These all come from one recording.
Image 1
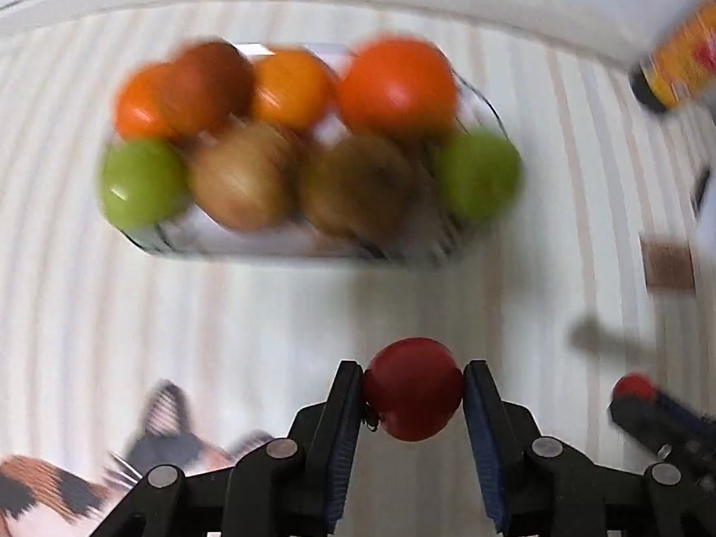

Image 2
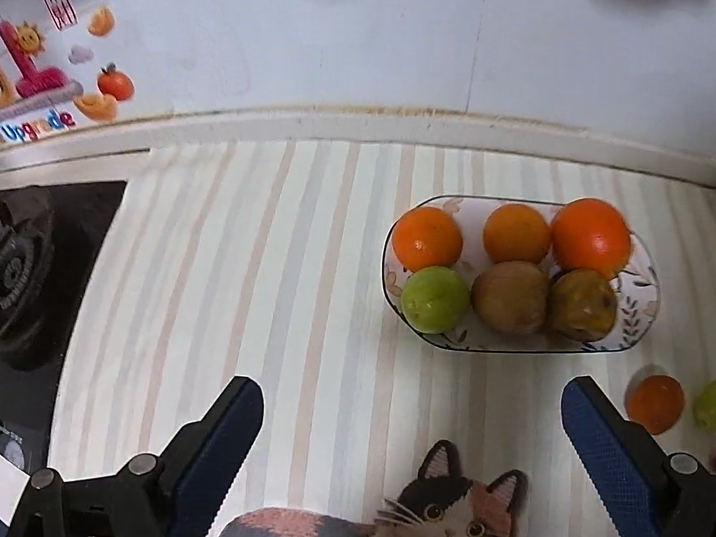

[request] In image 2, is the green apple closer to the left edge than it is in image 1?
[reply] no
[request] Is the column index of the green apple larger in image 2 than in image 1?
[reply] yes
